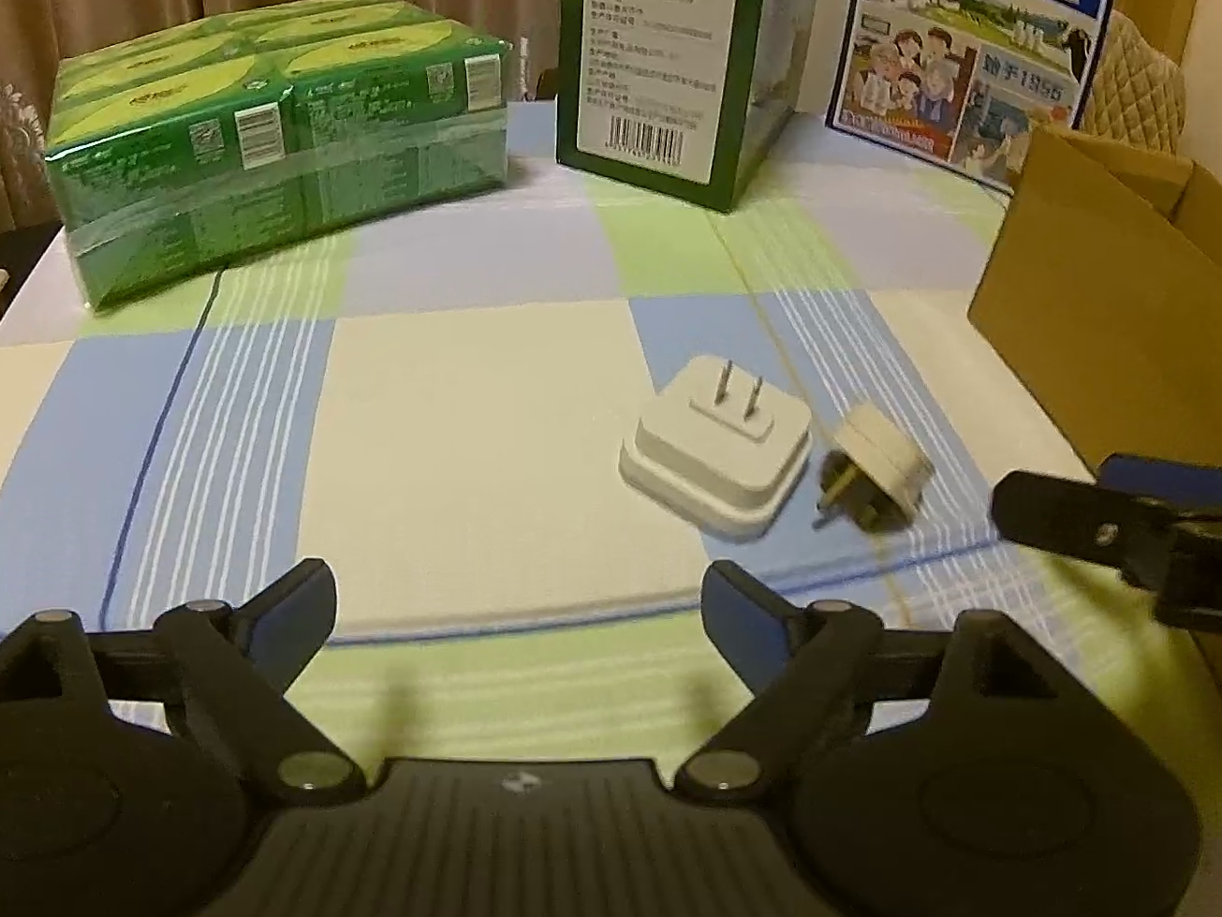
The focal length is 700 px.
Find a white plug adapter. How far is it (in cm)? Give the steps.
Position in the image: (717, 444)
Opposite edges: (649, 402), (792, 488)
Apparent size = √((792 - 649)² + (488 - 402)²) = 167 px
Real size ≈ 6.3 cm
Depth = focal length × real size / apparent size = 700 × 6.3 / 167 = 26.4 cm
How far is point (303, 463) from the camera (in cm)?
26.8
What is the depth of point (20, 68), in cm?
105.0
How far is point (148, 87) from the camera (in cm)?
32.7
